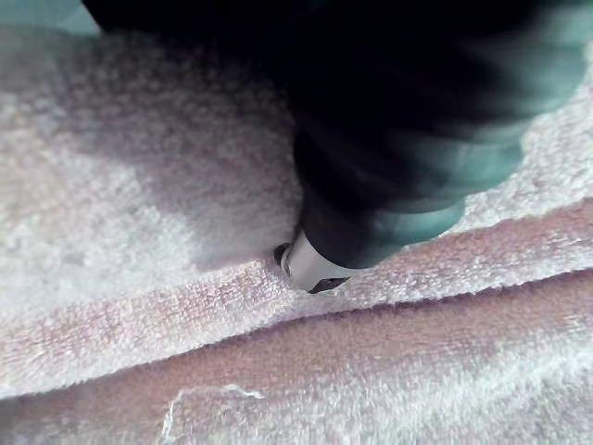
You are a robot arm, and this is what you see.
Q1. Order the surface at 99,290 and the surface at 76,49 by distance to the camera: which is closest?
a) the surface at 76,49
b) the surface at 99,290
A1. a

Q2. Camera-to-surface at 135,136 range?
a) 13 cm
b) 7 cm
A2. b

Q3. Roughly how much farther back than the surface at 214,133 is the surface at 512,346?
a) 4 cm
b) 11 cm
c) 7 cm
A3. a

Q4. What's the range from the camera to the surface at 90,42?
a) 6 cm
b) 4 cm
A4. a

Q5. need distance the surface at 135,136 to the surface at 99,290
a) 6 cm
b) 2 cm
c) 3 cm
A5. a

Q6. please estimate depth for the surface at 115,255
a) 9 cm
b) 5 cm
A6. a

